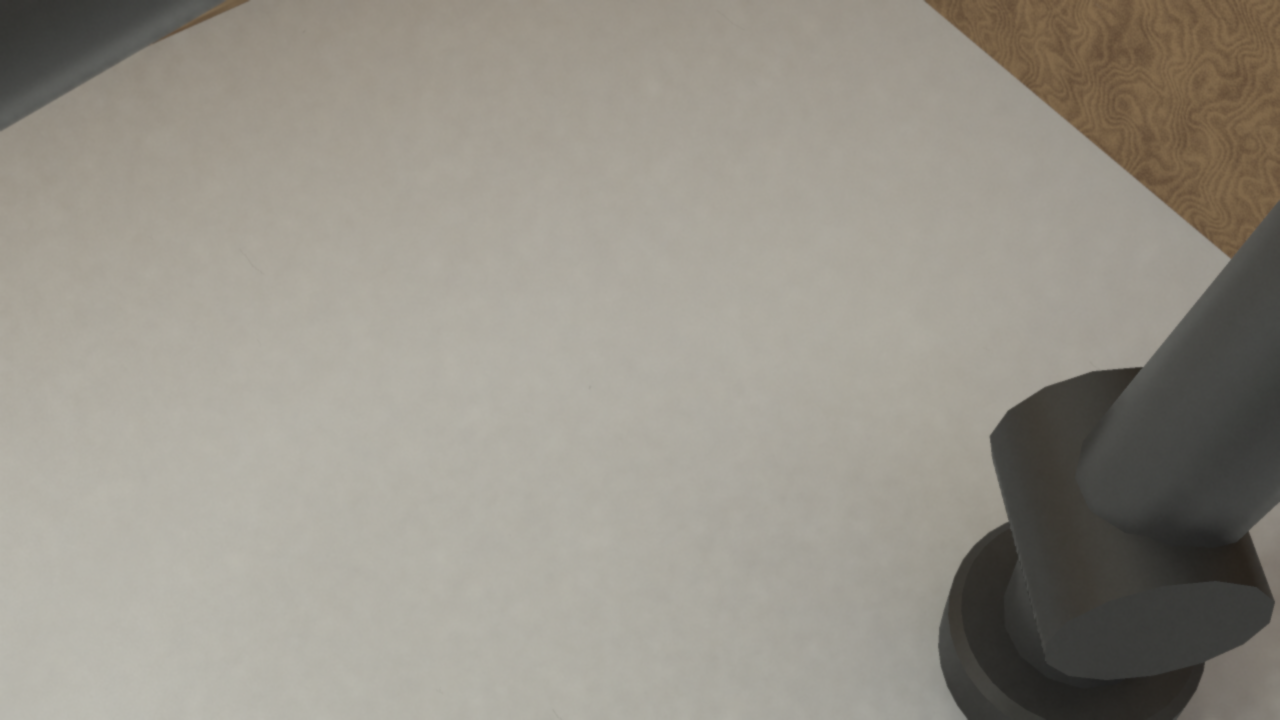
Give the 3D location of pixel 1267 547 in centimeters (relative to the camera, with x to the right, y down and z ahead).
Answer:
(24.1, 7.2, 57.0)

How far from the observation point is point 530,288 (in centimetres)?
65.4

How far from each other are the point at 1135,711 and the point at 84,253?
484 millimetres

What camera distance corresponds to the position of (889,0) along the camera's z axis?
75.2cm

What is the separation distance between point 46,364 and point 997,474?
1.328 feet

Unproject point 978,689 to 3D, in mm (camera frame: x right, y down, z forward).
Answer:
(116, 113, 509)

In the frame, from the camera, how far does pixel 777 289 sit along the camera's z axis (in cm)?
64.9

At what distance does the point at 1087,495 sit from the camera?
0.436 m

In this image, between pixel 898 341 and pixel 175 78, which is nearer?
pixel 898 341

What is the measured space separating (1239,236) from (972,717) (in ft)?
0.835

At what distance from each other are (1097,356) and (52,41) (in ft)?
1.814

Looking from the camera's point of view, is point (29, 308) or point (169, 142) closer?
point (29, 308)

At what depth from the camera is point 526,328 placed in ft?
2.106

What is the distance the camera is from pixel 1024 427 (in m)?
0.464

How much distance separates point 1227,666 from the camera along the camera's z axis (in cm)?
54.4

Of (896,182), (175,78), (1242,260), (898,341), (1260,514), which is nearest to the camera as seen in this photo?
(1242,260)

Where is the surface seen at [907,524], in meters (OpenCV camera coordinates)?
(0.105, 0.064, 0.581)

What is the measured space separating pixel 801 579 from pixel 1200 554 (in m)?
0.180

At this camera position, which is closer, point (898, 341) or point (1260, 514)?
point (1260, 514)

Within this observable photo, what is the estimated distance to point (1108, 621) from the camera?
432 mm

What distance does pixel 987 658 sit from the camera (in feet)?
1.677

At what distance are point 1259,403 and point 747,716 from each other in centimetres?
23.5

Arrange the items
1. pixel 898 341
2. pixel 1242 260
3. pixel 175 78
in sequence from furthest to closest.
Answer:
pixel 175 78 → pixel 898 341 → pixel 1242 260
